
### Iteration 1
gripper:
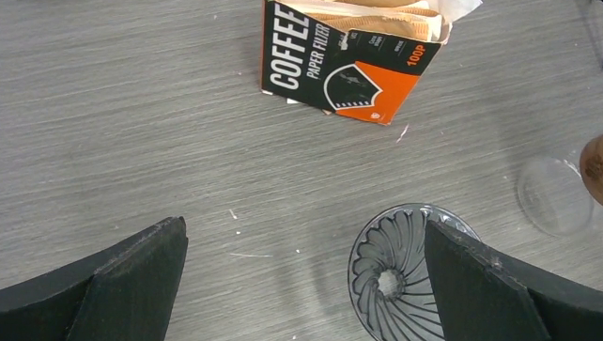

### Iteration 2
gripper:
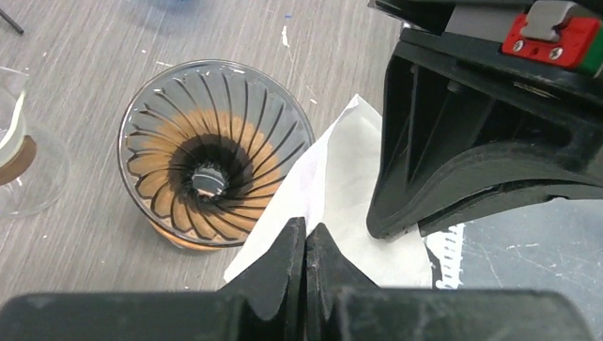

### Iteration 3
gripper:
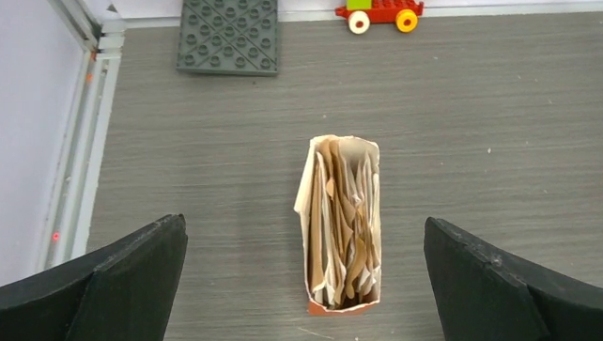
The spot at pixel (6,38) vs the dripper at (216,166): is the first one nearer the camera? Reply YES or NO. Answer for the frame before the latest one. NO
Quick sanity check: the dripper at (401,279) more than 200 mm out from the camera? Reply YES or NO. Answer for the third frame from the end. YES
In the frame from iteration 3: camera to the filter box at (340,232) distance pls The estimated depth of the filter box at (340,232) from the camera is 297 mm.
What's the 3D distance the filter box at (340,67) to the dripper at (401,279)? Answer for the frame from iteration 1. distance from the filter box at (340,67) to the dripper at (401,279) is roughly 190 mm
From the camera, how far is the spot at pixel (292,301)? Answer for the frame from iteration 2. Along the camera's viewing axis, the spot at pixel (292,301) is 78 mm out.
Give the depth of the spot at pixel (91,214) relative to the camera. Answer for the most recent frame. Along the camera's viewing axis, the spot at pixel (91,214) is 466 mm out.
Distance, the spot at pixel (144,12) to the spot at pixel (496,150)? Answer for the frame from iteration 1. Straight-line distance, the spot at pixel (144,12) to the spot at pixel (496,150): 394 mm.
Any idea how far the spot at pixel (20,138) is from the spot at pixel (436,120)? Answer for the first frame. The distance from the spot at pixel (20,138) to the spot at pixel (436,120) is 400 mm.
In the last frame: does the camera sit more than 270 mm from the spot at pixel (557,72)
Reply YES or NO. YES
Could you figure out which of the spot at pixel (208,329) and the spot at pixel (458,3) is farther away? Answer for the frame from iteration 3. As for the spot at pixel (208,329) and the spot at pixel (458,3), the farther away is the spot at pixel (458,3).
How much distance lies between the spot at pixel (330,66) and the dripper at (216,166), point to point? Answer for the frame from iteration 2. Measured in 3D, the distance from the spot at pixel (330,66) to the dripper at (216,166) is 268 mm.
